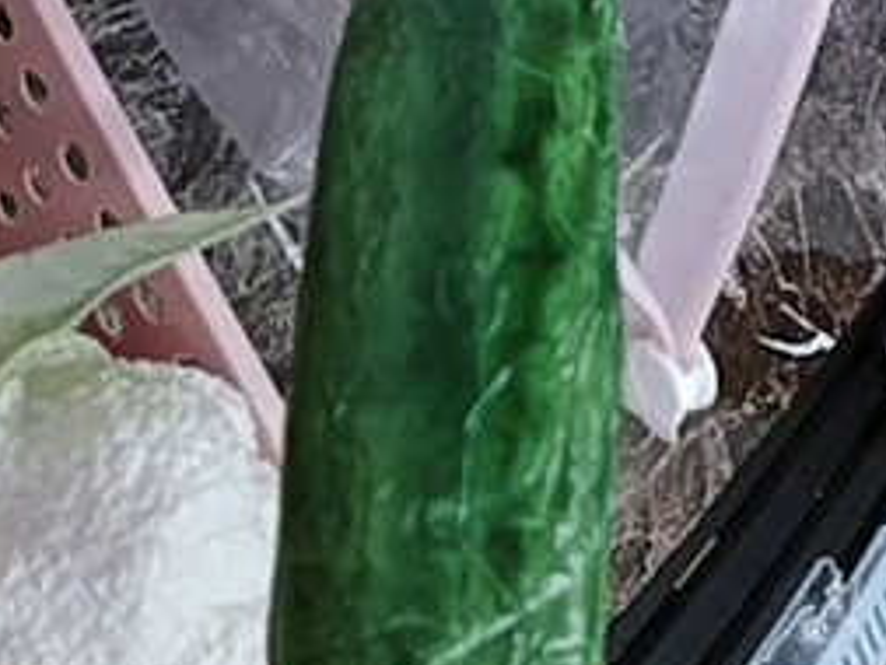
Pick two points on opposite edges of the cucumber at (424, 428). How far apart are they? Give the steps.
Physical span ≈ 2.7 cm
Opposite edges: (287, 417), (622, 445)
Span in the image = √((622 - 287)² + (445 - 417)²) = 336 px
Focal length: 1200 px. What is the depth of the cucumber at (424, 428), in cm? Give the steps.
Distance from the camera = focal length · physical span / span in the image = 1200 · 2.7 / 336 = 9.6 cm
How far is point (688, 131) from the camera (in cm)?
16.5
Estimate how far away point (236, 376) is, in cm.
21.4
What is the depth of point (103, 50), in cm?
30.0
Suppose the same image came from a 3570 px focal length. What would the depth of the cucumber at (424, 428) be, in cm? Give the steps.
Distance from the camera = focal length · physical span / span in the image = 3570 · 2.7 / 336 = 28.7 cm
